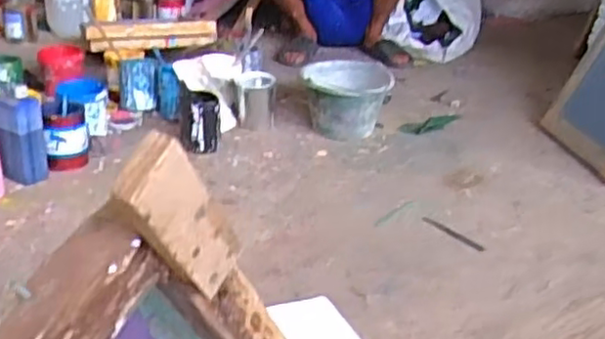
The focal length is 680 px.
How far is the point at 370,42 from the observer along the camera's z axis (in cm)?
211.7

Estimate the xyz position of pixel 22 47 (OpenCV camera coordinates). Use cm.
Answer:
(-85.8, -37.5, 209.2)

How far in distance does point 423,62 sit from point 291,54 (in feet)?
1.375

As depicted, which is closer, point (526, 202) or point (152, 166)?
point (152, 166)

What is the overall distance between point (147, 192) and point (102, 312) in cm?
6.1

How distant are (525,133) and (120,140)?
96.0 centimetres

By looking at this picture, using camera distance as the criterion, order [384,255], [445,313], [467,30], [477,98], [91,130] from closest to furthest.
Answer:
1. [445,313]
2. [384,255]
3. [91,130]
4. [477,98]
5. [467,30]

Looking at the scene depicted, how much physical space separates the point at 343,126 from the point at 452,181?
0.977ft

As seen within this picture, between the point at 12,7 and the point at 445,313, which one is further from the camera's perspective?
the point at 12,7

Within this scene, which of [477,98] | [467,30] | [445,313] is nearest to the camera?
[445,313]

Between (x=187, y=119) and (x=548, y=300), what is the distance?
0.866 m

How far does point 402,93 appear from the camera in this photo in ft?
6.282

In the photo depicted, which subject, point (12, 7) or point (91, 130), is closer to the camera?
point (91, 130)

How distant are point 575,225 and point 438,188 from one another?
0.281 meters

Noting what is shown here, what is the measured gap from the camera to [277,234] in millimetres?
1286

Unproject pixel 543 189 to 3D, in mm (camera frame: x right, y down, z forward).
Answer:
(507, 41, 1429)

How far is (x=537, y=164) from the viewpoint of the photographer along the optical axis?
4.954 ft

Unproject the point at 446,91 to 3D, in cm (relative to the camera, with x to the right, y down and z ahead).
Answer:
(40.3, -21.9, 191.0)

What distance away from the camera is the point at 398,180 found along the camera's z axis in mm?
1485

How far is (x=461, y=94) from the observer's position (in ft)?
6.157

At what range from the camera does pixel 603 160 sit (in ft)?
4.762

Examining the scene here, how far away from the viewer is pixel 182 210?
272mm

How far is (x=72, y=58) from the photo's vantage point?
173.2cm
